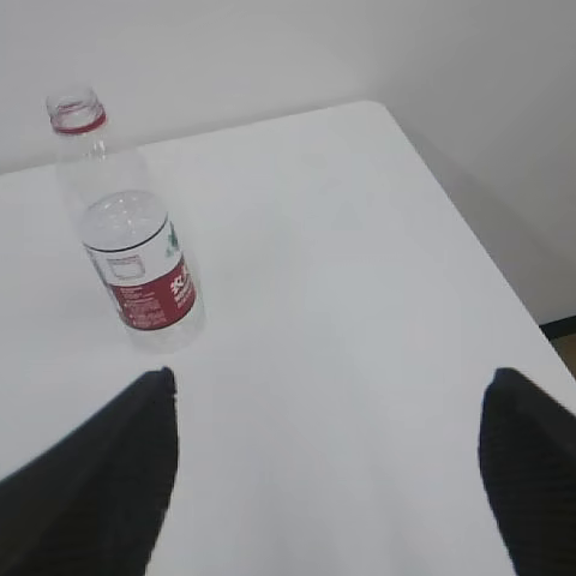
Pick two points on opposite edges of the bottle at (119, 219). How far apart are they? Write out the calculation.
True size ≈ 5.8 cm
Edge pixels: (79, 237), (160, 201)
Size in the image = √((160 - 79)² + (237 - 201)²) = 89 px
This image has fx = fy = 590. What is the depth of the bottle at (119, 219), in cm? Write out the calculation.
Depth = focal length × true size / size in the image = 590 × 5.8 / 89 = 38.4 cm
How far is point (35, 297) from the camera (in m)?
0.535
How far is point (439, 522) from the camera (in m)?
0.386
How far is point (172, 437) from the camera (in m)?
0.110
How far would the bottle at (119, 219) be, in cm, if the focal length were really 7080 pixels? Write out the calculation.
Depth = focal length × true size / size in the image = 7080 × 5.8 / 89 = 461.4 cm
